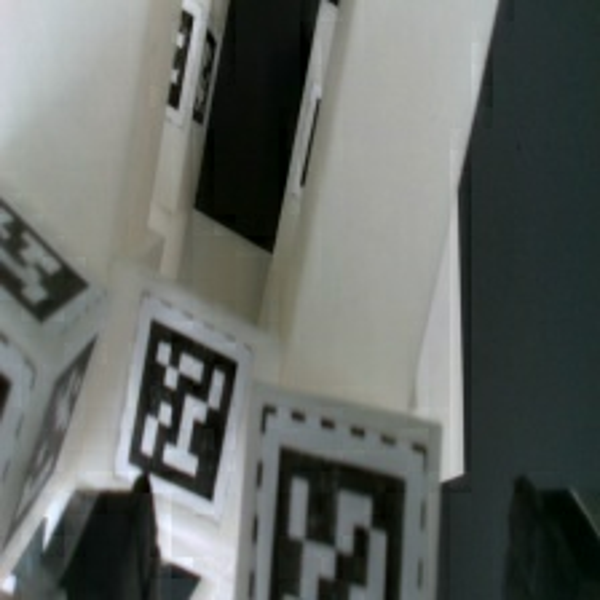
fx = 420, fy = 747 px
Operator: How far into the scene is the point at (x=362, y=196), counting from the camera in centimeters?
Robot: 9.6
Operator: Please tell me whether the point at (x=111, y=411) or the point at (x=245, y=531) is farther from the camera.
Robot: point at (x=111, y=411)
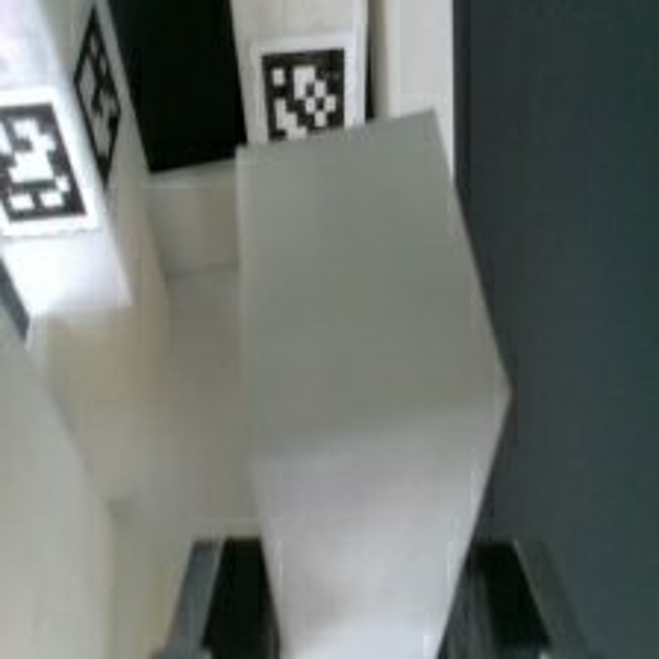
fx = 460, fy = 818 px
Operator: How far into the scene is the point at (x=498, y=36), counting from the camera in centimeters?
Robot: 17.4
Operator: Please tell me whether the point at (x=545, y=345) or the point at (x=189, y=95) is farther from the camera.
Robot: point at (x=545, y=345)
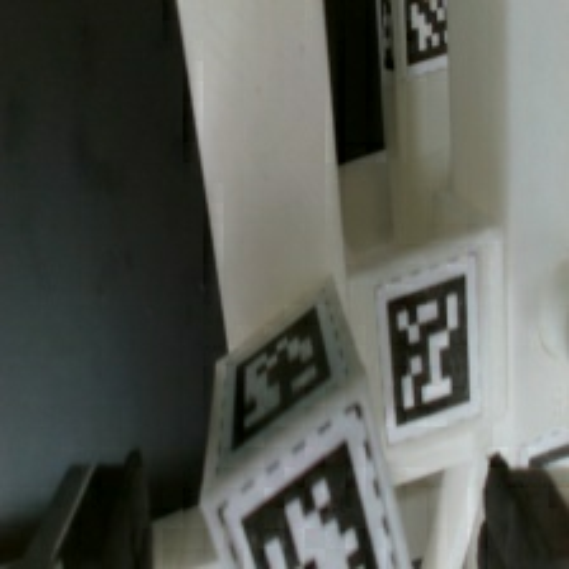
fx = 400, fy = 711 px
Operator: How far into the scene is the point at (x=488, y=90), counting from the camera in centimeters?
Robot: 10.3
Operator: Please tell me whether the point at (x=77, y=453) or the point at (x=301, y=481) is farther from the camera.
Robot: point at (x=77, y=453)
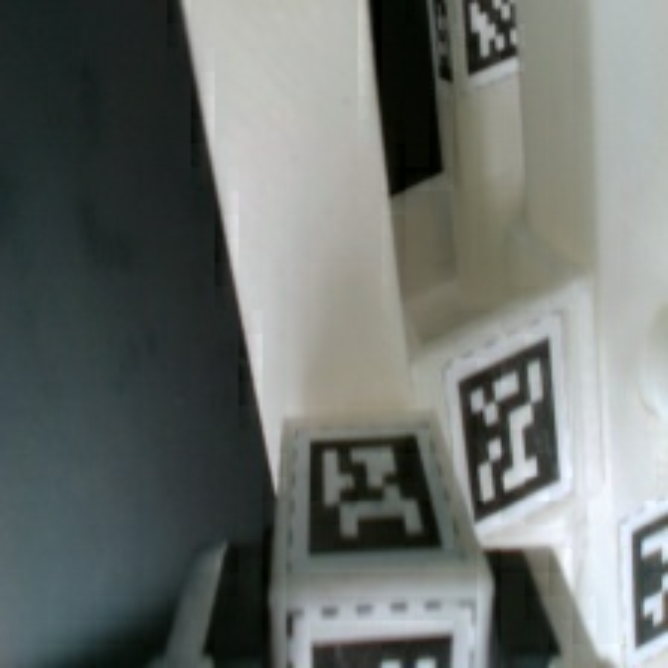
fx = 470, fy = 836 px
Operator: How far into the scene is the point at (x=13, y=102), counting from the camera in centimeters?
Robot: 17.0
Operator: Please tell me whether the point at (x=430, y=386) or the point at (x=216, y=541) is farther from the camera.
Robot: point at (x=216, y=541)
